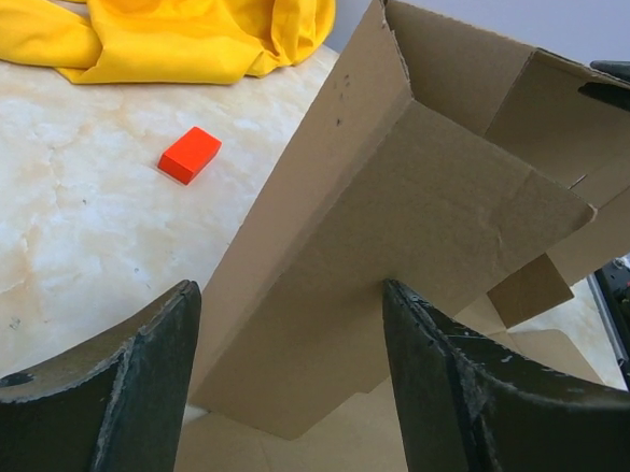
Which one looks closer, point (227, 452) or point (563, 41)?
point (227, 452)

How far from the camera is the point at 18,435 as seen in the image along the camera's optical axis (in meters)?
0.050

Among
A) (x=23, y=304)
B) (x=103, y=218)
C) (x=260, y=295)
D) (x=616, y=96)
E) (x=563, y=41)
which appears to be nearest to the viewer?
(x=260, y=295)

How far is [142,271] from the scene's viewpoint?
25.4 cm

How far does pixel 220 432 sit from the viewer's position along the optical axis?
0.216 meters

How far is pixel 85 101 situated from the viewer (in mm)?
322

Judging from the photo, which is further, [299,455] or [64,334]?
[299,455]

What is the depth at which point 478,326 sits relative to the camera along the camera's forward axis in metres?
0.373

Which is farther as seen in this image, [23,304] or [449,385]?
[23,304]

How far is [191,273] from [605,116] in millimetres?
229

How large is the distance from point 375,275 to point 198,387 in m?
0.101

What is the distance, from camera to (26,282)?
0.217 meters

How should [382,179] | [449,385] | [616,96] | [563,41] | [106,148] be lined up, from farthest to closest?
[563,41] → [106,148] → [616,96] → [382,179] → [449,385]

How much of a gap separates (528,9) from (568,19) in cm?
5.5

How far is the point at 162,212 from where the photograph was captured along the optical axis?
29.0 centimetres

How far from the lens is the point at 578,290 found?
0.516m

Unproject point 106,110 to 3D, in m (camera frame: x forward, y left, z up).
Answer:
(0.326, 0.151, 0.091)

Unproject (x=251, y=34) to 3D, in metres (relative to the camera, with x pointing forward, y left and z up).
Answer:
(0.501, 0.070, 0.220)

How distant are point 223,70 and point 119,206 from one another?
7.59 inches

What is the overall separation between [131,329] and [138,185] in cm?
21.7

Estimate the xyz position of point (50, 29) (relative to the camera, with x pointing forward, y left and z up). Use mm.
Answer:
(317, 189, 147)

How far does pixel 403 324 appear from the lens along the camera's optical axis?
0.121 m

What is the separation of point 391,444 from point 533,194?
0.613ft
